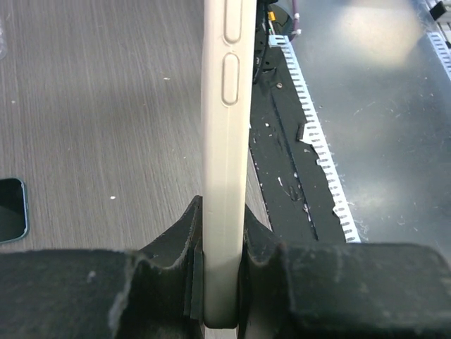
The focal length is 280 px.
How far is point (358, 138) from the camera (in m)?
0.447
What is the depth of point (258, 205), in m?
0.374
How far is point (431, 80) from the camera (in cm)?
53.6
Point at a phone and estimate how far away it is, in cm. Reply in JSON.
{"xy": [13, 194], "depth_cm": 30.4}
